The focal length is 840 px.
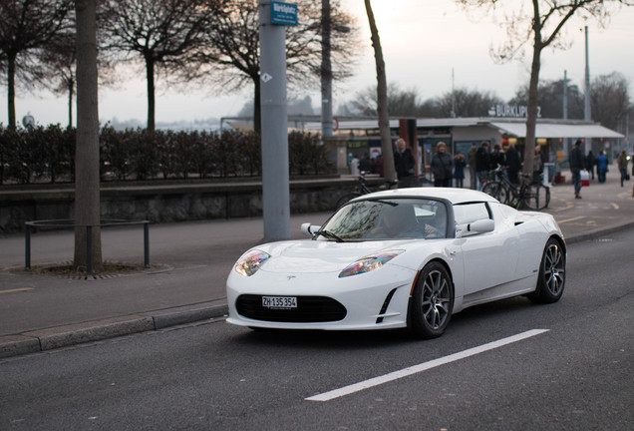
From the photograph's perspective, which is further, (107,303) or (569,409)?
(107,303)

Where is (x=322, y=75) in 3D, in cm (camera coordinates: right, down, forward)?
(20, -512, 3070)

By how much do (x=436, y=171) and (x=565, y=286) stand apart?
35.7 ft

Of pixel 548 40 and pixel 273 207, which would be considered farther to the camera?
pixel 548 40

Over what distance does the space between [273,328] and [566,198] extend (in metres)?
23.1

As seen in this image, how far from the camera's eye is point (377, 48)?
18.7 m

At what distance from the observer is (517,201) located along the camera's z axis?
21.9 m

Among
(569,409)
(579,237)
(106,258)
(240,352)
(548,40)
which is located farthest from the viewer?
(548,40)

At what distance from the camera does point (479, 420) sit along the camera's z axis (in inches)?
191

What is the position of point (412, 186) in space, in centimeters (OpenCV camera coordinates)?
(235, -73, 2070)

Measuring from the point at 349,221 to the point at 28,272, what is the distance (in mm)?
5151

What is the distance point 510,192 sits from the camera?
2194 centimetres

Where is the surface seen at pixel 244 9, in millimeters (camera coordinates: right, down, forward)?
(-2708, -7714, 31453)

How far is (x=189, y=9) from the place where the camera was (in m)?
30.4

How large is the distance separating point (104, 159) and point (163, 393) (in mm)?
14205

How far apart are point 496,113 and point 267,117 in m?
45.1

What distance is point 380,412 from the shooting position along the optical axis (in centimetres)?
505

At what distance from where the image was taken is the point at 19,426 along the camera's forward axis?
498 cm

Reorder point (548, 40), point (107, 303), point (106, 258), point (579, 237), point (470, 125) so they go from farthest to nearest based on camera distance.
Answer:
point (470, 125) → point (548, 40) → point (579, 237) → point (106, 258) → point (107, 303)

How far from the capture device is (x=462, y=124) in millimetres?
53938

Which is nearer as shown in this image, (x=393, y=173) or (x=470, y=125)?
(x=393, y=173)

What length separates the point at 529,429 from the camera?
4.70m

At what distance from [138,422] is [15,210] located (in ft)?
39.7
